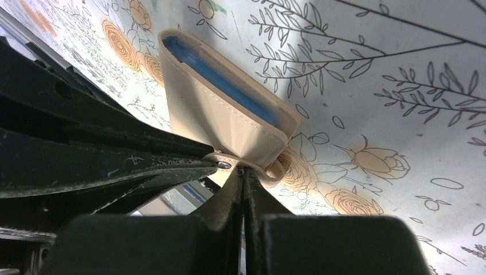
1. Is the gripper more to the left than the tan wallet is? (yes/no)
No.
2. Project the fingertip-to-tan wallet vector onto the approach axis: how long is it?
7 millimetres.
